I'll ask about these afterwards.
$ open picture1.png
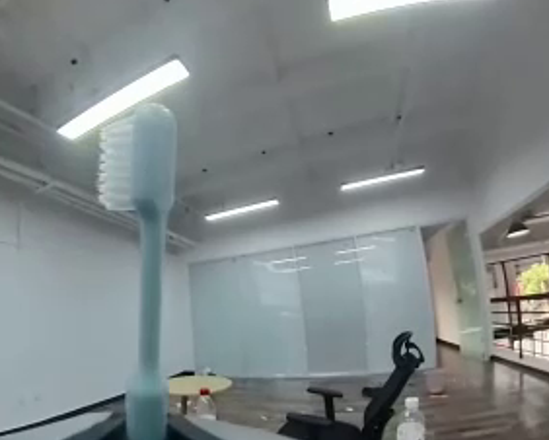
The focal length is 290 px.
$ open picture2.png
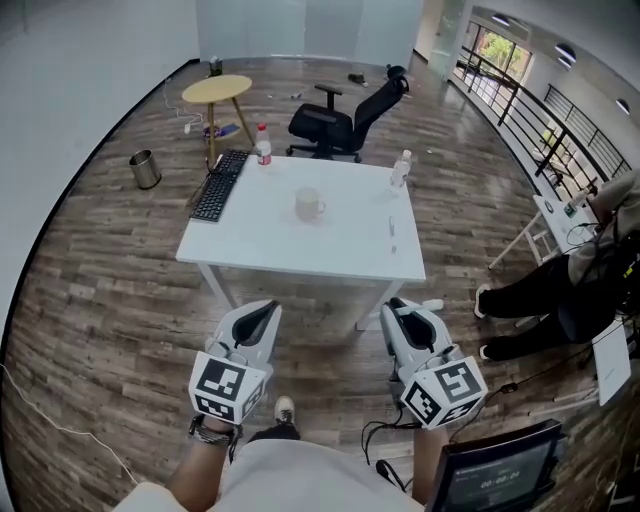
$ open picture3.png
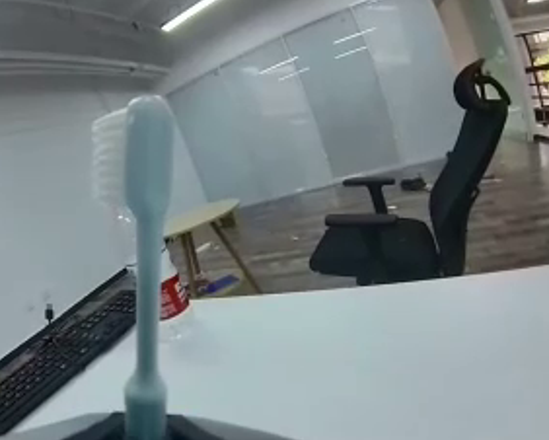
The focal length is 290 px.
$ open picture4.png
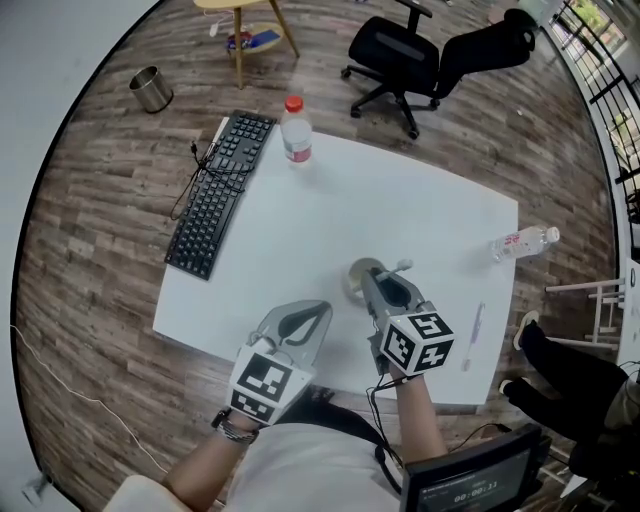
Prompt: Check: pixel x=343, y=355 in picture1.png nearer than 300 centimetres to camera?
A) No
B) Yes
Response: A

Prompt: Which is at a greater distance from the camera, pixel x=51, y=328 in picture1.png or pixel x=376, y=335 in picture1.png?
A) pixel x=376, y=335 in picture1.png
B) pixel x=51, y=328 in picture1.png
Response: A

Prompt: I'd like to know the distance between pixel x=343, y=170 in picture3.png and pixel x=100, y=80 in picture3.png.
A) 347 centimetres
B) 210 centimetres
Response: A

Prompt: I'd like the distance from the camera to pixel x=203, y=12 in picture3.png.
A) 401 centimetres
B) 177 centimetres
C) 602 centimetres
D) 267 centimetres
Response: A

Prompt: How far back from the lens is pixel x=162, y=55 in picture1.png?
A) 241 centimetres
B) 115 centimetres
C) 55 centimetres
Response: A

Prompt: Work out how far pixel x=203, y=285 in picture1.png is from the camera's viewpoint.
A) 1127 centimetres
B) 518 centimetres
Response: B

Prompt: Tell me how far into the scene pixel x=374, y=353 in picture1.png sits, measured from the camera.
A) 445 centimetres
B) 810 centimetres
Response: A

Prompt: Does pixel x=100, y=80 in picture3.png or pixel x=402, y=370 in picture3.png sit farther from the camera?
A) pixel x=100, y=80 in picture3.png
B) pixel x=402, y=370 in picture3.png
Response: A

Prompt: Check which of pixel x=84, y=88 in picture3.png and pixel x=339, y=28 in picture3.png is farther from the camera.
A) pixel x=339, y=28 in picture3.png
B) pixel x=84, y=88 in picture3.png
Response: A

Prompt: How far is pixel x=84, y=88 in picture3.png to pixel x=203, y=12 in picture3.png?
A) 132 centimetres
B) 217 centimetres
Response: B

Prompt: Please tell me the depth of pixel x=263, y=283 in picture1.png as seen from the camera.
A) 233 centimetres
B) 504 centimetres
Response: B

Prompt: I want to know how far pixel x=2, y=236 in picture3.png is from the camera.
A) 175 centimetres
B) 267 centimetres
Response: A

